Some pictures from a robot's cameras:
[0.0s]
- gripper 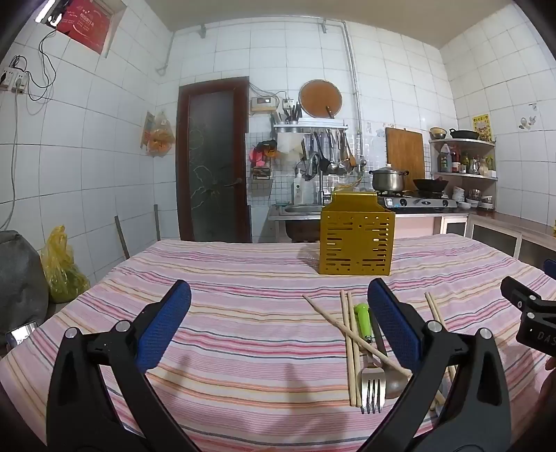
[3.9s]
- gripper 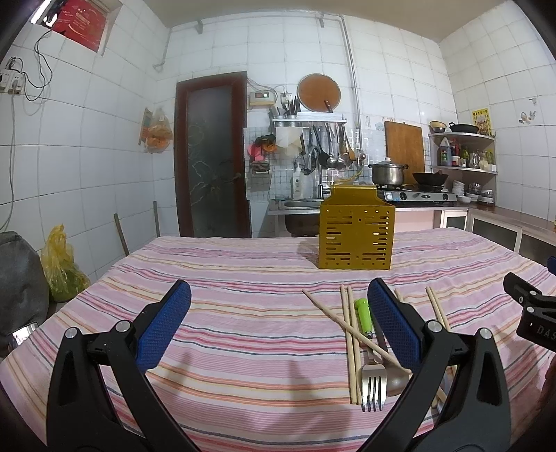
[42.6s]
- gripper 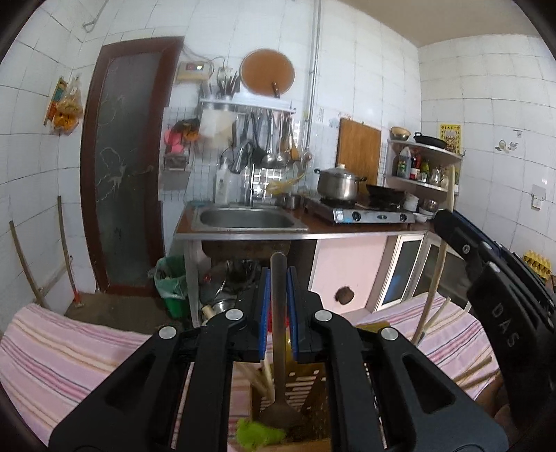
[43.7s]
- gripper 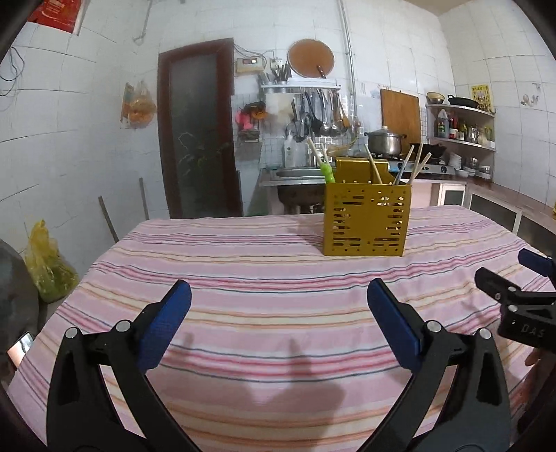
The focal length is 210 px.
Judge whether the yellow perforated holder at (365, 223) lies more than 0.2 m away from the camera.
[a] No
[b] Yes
[b]
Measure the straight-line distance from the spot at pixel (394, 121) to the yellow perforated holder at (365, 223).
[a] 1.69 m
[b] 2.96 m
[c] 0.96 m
[a]
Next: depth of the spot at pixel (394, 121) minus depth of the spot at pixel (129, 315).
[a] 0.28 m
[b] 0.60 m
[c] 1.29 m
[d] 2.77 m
[c]
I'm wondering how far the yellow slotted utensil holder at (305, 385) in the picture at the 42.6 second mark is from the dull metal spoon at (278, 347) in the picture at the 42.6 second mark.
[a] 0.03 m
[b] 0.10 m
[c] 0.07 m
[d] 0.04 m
[b]
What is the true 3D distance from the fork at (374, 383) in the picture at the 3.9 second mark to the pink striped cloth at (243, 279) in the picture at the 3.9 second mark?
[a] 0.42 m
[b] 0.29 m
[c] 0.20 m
[b]
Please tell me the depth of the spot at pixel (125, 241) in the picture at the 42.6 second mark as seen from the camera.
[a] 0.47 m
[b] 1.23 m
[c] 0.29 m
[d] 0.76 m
[b]
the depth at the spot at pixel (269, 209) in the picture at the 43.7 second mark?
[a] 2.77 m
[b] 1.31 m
[b]
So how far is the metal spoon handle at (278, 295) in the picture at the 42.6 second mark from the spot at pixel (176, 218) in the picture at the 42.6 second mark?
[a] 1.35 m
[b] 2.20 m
[a]
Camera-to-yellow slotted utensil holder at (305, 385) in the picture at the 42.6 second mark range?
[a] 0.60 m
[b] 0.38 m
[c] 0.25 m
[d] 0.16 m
[d]
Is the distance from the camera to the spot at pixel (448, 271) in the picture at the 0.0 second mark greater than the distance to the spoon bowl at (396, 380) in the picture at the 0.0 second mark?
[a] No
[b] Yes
[b]
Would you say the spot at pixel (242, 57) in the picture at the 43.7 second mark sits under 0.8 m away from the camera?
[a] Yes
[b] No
[b]
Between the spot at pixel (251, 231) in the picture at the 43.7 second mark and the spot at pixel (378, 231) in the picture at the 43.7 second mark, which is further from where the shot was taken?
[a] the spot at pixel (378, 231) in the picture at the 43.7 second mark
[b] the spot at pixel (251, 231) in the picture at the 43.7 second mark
[b]
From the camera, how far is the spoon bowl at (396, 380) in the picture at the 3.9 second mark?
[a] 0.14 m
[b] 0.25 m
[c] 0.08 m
[a]
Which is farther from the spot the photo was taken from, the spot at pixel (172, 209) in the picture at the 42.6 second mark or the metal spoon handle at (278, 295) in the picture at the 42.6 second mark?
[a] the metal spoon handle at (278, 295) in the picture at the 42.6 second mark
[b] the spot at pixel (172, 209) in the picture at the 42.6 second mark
[b]
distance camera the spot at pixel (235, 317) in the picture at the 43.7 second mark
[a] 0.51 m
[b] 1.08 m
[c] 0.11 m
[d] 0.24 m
[d]
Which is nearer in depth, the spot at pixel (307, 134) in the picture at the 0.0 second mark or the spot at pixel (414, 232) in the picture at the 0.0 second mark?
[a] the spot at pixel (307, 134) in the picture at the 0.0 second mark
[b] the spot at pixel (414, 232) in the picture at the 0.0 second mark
[b]
